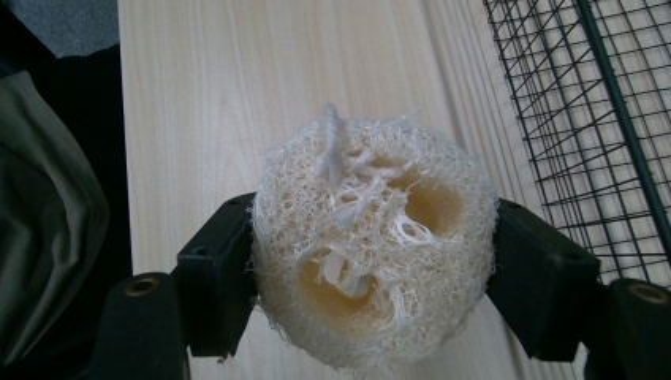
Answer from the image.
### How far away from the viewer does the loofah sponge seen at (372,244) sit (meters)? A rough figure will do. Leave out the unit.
0.08

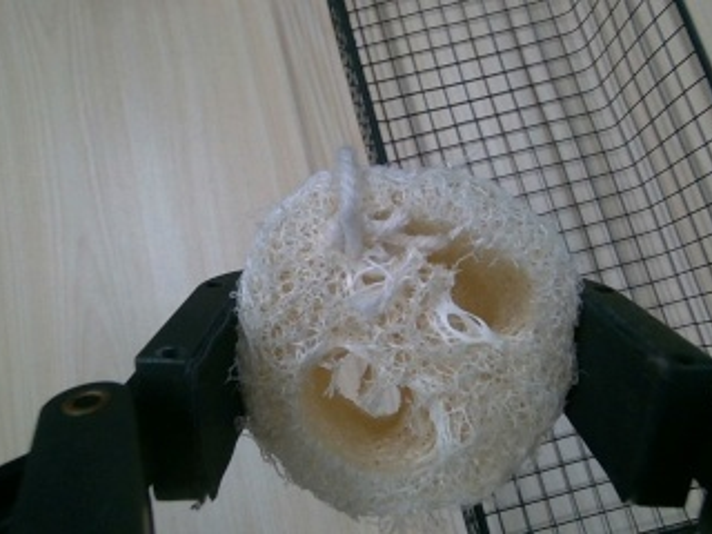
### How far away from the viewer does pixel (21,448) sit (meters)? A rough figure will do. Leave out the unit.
0.26

